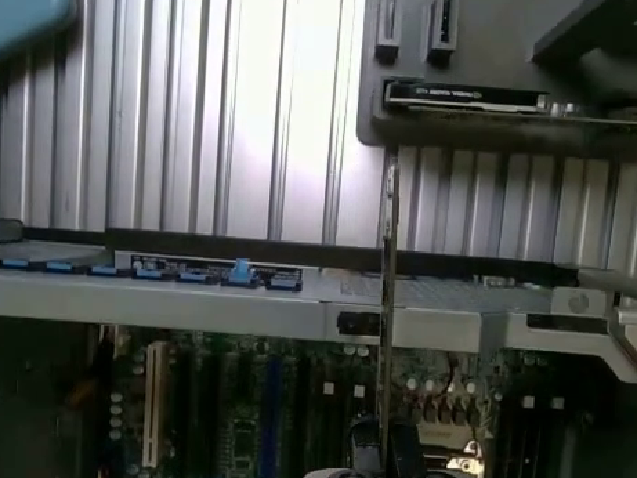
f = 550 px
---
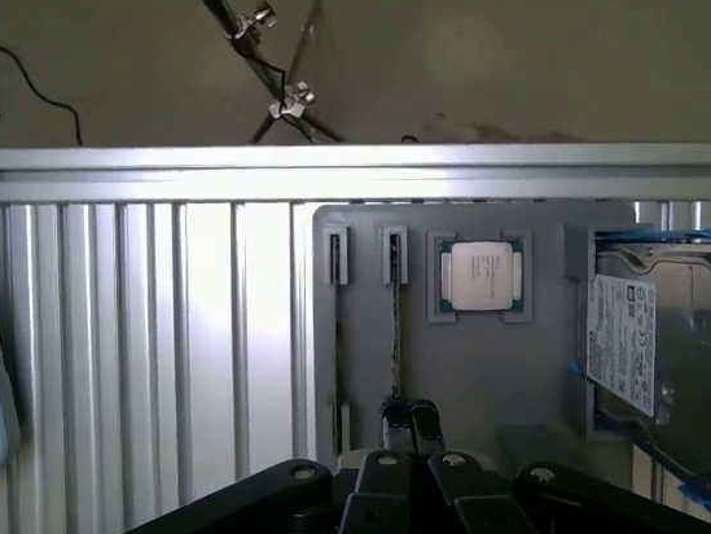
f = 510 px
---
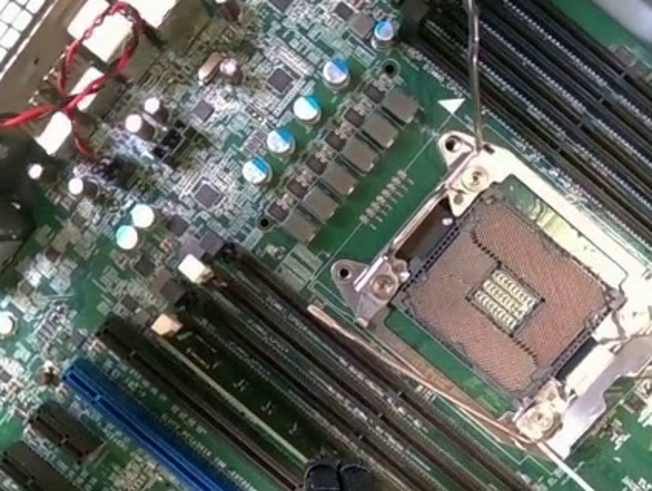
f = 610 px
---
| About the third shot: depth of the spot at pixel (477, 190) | 203 mm. |
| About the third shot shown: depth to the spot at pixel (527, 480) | 208 mm. |
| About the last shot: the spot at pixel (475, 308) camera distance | 207 mm. |
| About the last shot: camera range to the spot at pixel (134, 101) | 212 mm. |
